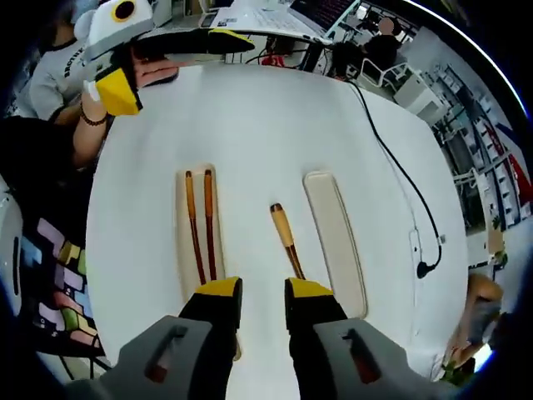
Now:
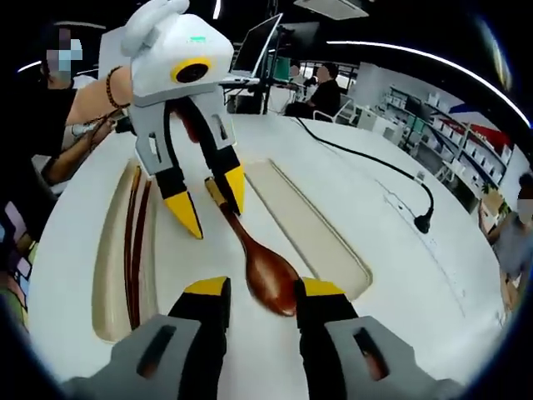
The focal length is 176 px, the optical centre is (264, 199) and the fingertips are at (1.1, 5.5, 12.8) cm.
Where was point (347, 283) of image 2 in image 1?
[350, 311]
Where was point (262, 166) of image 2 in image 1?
[324, 181]
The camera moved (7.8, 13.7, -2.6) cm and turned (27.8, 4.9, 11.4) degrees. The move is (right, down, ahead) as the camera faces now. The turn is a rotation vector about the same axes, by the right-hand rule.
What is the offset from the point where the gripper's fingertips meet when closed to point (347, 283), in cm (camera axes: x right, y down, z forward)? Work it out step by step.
In image 1: (350, 311)
Lens distortion: too large to triangulate
Depth ~ 13.6 cm
Right of the camera ~ 7.7 cm
Down from the camera ~ 7.8 cm
Offset = (right, down, depth) - fingertips = (7.7, 7.8, 13.6) - (1.1, 5.5, 12.8) = (6.6, 2.3, 0.8) cm
Between the fingers? no
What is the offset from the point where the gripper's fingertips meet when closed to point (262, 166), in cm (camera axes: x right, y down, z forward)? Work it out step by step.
In image 1: (324, 181)
Lens distortion: small
With the camera's turn undone = (324, 181) rotated by (-27.8, -4.9, -11.4) degrees = (314, 258)
Disparity in y = 258 - 166 = 92 px
Pixels from centre = 258 - 199 = 59 px
Depth = (focal length * move down - pixels from centre * move ahead) / disparity = (176 * 13.7 - 59 * (-2.6)) / 92 = (2411.2 - (-153.4)) / 92 = 2564.6 / 92 = 27.9 cm
Right of the camera ~ -0.2 cm
Down from the camera ~ -5.4 cm
Offset = (right, down, depth) - fingertips = (-0.2, -5.4, 27.9) - (1.1, 5.5, 12.8) = (-1.3, -10.9, 15.1) cm
Between the fingers? no
